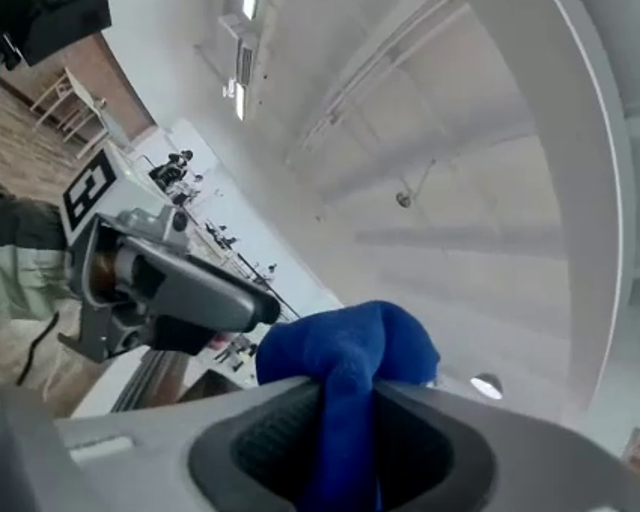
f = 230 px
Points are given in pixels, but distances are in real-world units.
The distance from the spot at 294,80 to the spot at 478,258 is 3.87 meters.
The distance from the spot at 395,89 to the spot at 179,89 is 4.67 meters.
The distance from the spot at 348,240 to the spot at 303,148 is 2.42 meters.
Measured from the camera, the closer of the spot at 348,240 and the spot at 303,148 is the spot at 303,148.
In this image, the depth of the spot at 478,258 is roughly 2.72 meters.
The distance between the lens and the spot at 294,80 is 3.12 meters.
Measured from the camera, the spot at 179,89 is 4.02 meters away.
